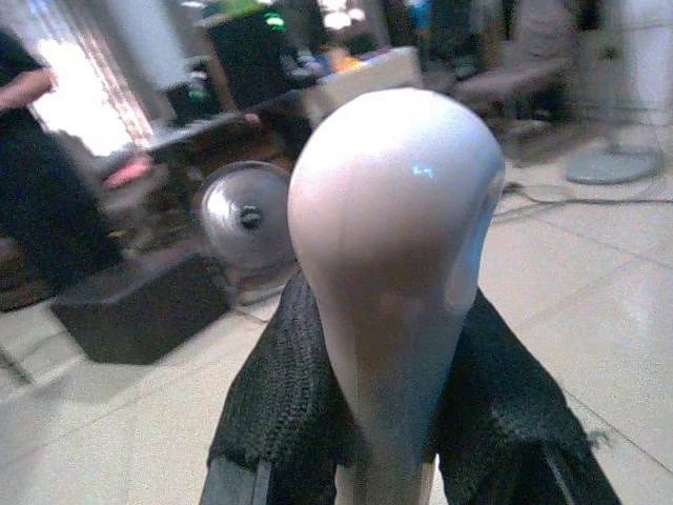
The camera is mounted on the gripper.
Please compare the point at (653, 396) and the point at (569, 412) and say which is nearer to the camera.
Out of the point at (653, 396) and the point at (569, 412), closest to the camera is the point at (569, 412).
Length of the straight line joining the point at (313, 358) and the point at (284, 378) in mm? A rough figure will do.
In the real scene, the point at (313, 358) and the point at (284, 378) are separated by 5 mm, point to point.
Of the point at (311, 366) and the point at (653, 465), which lies nearer to the camera?
Of the point at (653, 465) and the point at (311, 366), the one nearer the lens is the point at (311, 366).
the depth at the point at (313, 358) in mm? A rough figure will do.
The point at (313, 358) sits 62 mm from the camera.
please estimate depth for the point at (284, 378)
Use mm. A rough figure will do.
Looking through the camera, the point at (284, 378) is about 62 mm away.
Not the pixel distance, the real one: how far is the point at (653, 465) from the point at (653, 396) in mm? A rough figure will do.
The Euclidean distance from the point at (653, 465) to the point at (653, 396) measures 145 mm.
